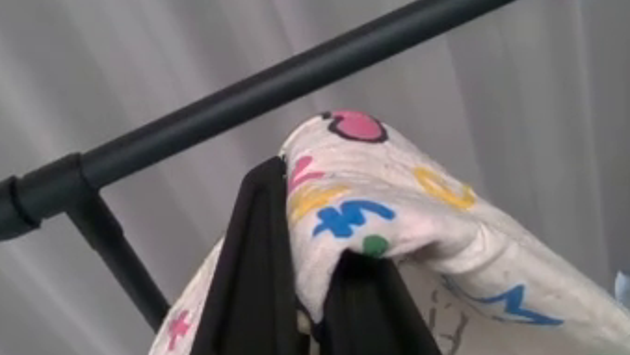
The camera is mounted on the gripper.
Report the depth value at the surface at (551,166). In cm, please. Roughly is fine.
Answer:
126
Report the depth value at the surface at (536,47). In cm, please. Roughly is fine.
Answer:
110
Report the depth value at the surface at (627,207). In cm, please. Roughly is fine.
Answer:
135
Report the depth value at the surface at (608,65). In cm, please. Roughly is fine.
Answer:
115
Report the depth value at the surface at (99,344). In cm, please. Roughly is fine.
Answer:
126
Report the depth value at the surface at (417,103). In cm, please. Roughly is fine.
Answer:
112
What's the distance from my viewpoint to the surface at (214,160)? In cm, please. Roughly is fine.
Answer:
108
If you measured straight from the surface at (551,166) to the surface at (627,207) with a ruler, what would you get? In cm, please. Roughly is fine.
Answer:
23
